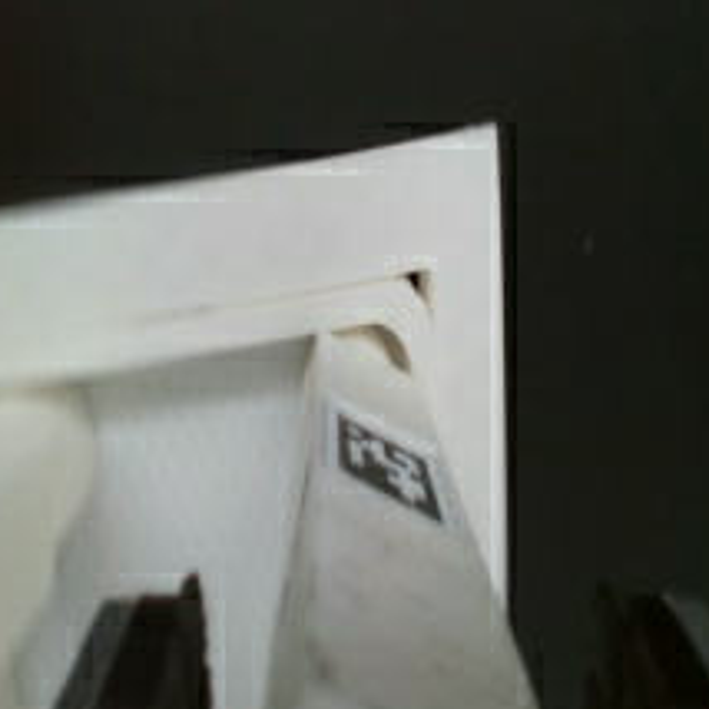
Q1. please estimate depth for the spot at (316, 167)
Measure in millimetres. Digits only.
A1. 146

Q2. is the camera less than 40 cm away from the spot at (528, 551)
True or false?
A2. true

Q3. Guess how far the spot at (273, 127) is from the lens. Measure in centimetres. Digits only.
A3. 17.0

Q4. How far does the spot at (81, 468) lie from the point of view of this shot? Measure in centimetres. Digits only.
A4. 16.6

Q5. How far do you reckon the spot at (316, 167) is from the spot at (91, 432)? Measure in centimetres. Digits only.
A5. 9.2

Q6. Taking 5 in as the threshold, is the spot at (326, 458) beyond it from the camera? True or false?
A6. false

